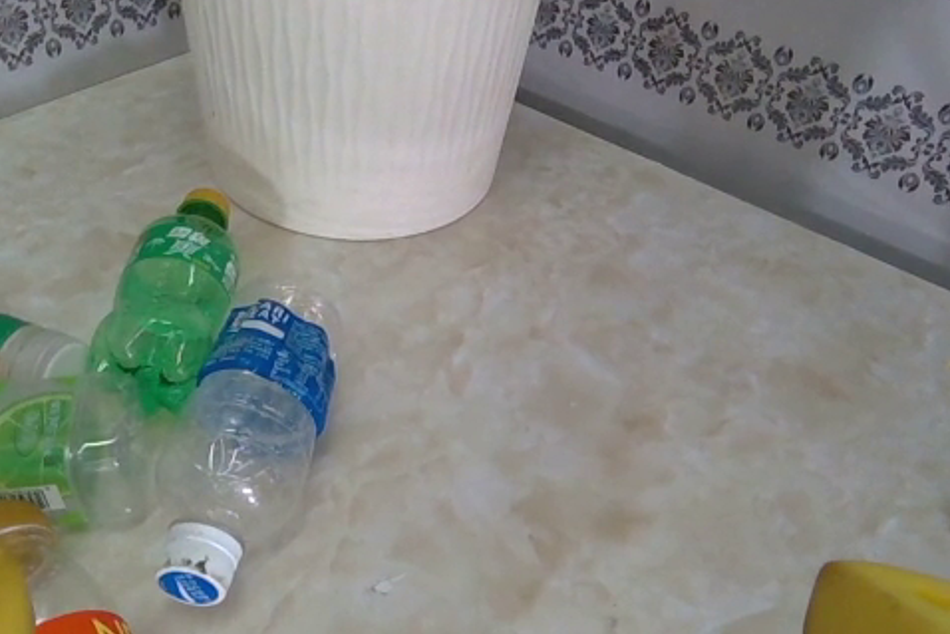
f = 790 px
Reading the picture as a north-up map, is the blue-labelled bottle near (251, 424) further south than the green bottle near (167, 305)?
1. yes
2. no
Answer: 1
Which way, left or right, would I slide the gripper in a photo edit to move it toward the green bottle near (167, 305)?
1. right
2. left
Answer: 2
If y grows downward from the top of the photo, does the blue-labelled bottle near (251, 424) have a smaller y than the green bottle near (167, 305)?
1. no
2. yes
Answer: 1
